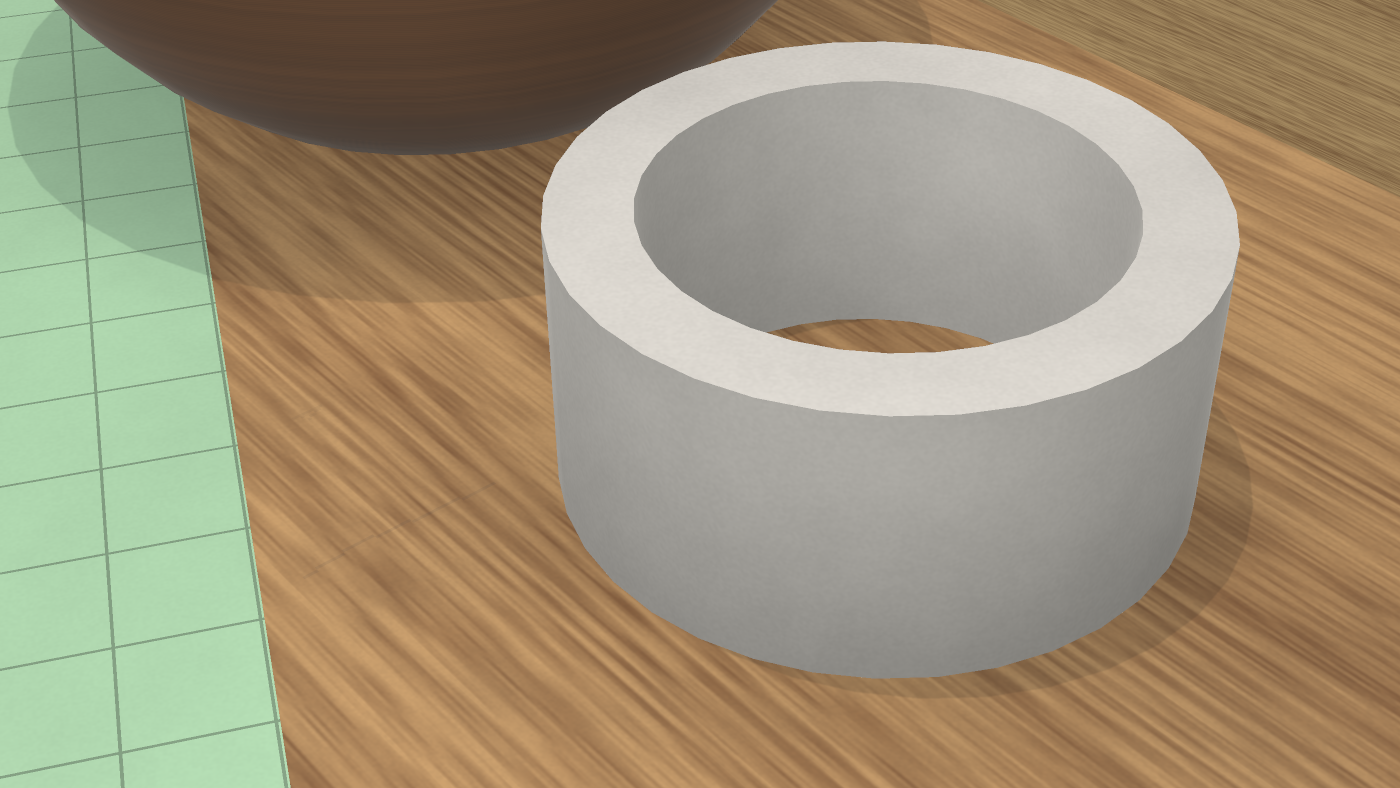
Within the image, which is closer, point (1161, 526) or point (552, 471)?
point (1161, 526)

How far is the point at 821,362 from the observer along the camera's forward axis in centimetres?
27.3

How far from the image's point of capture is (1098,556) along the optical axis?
0.290m

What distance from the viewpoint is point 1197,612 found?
0.995ft

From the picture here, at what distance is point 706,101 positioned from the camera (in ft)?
1.084

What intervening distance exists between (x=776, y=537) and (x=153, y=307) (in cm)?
14.6

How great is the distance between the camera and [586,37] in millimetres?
353

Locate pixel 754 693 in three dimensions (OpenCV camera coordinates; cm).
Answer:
(0.8, 4.3, 29.1)

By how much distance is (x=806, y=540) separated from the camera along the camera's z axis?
27.9 centimetres

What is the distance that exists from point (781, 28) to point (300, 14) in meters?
0.143

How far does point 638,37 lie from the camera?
0.361 meters

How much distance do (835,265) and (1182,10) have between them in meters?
1.517

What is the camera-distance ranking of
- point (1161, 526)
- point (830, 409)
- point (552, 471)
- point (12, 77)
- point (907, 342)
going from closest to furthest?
point (830, 409)
point (1161, 526)
point (552, 471)
point (907, 342)
point (12, 77)

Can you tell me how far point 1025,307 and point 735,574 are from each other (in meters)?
0.088

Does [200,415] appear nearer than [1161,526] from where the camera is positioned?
No

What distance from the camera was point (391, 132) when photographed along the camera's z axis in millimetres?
374

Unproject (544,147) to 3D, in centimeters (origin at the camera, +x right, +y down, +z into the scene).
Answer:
(-3.2, -5.0, 41.4)

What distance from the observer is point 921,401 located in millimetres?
266

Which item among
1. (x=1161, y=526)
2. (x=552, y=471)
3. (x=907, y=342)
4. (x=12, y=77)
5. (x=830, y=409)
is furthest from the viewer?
(x=12, y=77)

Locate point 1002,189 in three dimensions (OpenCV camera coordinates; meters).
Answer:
(0.050, -0.034, 0.339)

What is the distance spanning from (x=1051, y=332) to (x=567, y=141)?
162 mm

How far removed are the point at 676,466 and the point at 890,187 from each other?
0.086 metres

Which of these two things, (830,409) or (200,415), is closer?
(830,409)
